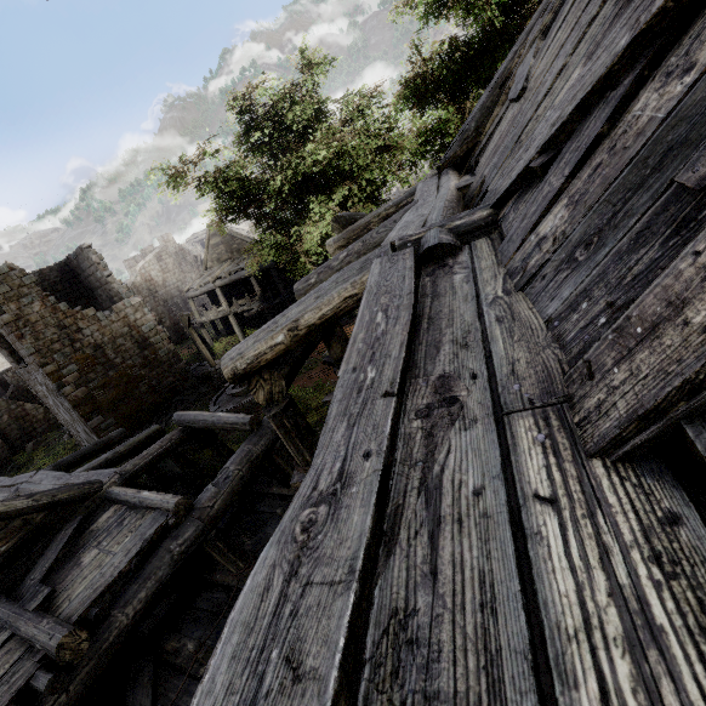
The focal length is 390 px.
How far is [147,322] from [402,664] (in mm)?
25036

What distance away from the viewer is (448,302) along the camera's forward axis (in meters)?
2.35

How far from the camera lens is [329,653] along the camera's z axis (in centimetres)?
93

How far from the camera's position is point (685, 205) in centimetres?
121

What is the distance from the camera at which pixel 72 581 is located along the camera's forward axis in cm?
644

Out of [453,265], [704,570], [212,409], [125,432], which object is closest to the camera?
[704,570]

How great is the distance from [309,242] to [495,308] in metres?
12.4

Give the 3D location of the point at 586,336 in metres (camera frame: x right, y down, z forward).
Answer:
(0.85, -0.06, 1.39)

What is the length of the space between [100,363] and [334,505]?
2365cm

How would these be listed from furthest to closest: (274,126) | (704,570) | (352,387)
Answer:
(274,126)
(352,387)
(704,570)

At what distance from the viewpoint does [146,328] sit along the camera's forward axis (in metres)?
22.6

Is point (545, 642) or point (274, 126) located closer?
point (545, 642)

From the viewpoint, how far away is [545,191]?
2294 mm

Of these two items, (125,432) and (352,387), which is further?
(125,432)

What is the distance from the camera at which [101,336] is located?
20978 millimetres

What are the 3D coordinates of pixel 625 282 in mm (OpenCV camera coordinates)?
(944, -247, 1324)

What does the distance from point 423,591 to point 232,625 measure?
55 centimetres

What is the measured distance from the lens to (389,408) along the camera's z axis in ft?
5.21

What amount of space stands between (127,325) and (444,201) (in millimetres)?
22355

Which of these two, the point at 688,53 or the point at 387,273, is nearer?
the point at 688,53

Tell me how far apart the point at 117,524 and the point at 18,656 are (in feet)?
6.91

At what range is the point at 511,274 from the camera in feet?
7.44

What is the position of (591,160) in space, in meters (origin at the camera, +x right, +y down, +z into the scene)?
(1.21, -0.98, 1.93)
